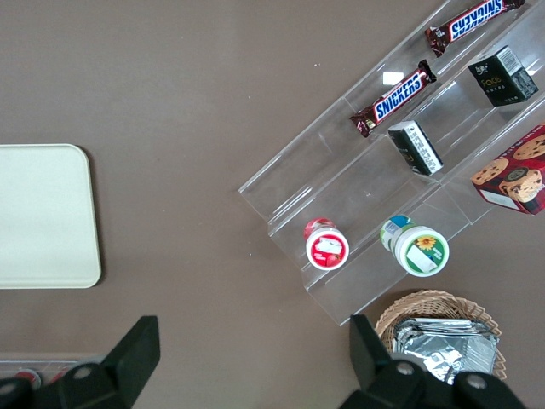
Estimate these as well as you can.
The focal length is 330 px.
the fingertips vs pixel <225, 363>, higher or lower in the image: higher
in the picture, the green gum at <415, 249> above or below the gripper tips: above
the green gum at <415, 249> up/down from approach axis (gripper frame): down by 2 cm
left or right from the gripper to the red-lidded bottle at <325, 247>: right
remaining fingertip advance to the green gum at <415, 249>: 20 cm
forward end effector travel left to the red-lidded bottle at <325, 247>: 26 cm
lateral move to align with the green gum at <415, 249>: right by 16 cm
